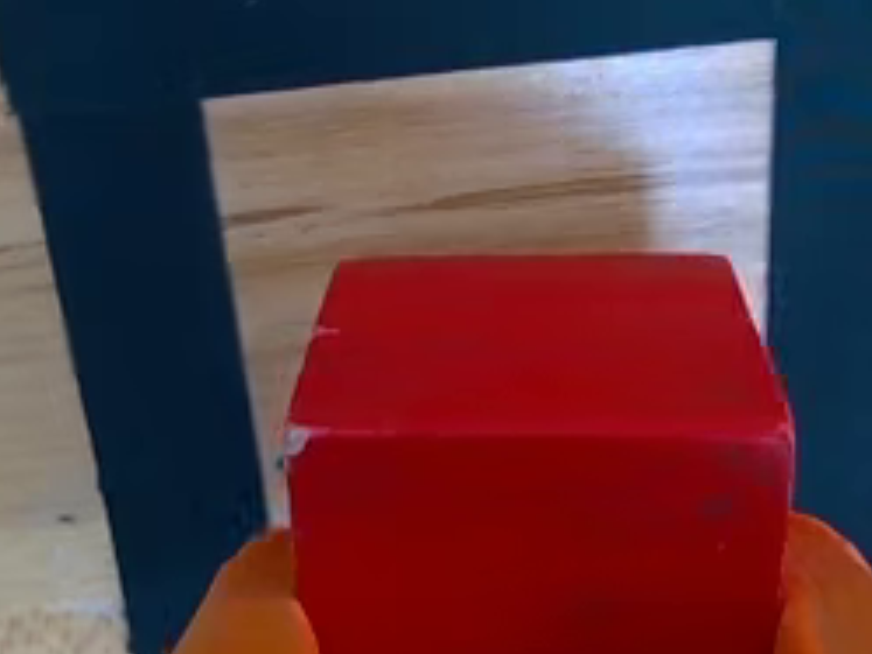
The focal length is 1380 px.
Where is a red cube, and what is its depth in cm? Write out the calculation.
Location: (541, 449)
Edges: (295, 533), (786, 533)
Apparent size = 786 - 295 = 491 px
Physical size ≈ 4.1 cm
Distance from the camera = focal length · physical size / apparent size = 1380 · 4.1 / 491 = 11.5 cm
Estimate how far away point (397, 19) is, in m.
0.146
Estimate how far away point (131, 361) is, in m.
0.161
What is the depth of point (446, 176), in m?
0.154
